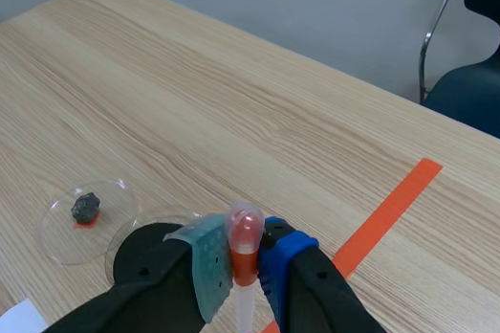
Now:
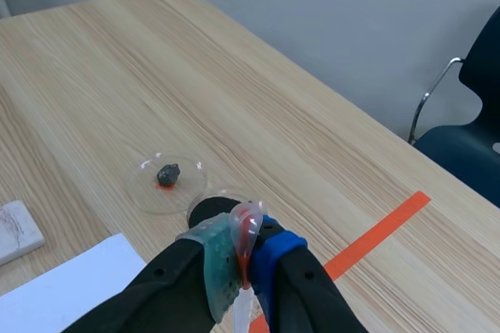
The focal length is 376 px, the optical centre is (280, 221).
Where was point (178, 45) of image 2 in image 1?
[105, 45]
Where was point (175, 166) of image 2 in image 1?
[90, 195]
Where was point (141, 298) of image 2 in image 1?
on the gripper
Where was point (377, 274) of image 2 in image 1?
[375, 292]
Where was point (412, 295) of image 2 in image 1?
[432, 315]
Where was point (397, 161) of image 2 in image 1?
[388, 123]
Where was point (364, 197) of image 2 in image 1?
[347, 183]
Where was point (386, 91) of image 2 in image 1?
[383, 44]
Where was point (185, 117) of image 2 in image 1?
[112, 128]
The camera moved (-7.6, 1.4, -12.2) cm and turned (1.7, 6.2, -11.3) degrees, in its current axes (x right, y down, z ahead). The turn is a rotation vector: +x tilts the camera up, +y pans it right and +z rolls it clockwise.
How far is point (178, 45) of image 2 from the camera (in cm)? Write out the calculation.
In image 1: (105, 45)
Lens distortion: small
Corrected for the turn = (105, 45) rotated by (-1.7, -6.2, 11.3) degrees = (95, 14)
Disparity in x = 95 - 178 = -83 px
Pixels from centre = 95 - 280 = -185 px
Depth = (focal length * move right - pixels from centre * move ahead) / disparity = (376 * (-7.6) - (-185) * (-12.2)) / (-83) = (-2857.6 - 2257) / (-83) = -5114.6 / (-83) = 61.6 cm
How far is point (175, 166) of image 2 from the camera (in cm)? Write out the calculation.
In image 1: (90, 195)
Lens distortion: small
Corrected for the turn = (90, 195) rotated by (-1.7, -6.2, 11.3) degrees = (45, 162)
Disparity in x = 45 - 175 = -130 px
Pixels from centre = 45 - 280 = -235 px
Depth = (focal length * move right - pixels from centre * move ahead) / disparity = (376 * (-7.6) - (-235) * (-12.2)) / (-130) = (-2857.6 - 2867) / (-130) = -5724.6 / (-130) = 44.0 cm
